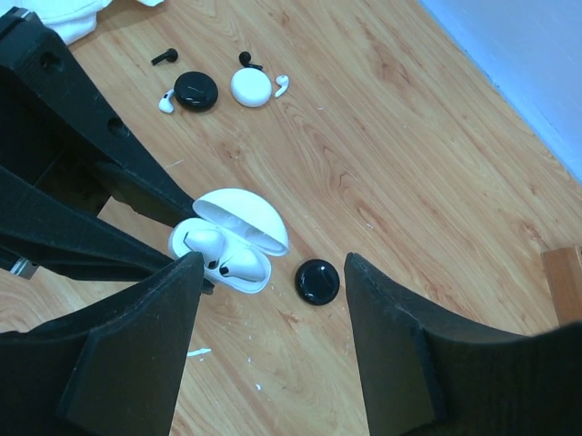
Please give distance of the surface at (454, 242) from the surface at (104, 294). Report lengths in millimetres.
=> About 409 mm apart.
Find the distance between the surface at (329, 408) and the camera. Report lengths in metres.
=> Close to 0.353 m.
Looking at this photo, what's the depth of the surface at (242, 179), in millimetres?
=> It's about 401 mm away.
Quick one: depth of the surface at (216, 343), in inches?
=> That's 13.5 in.
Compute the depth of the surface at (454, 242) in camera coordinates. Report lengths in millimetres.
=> Depth: 456 mm.
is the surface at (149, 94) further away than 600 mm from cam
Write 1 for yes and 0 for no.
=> 0
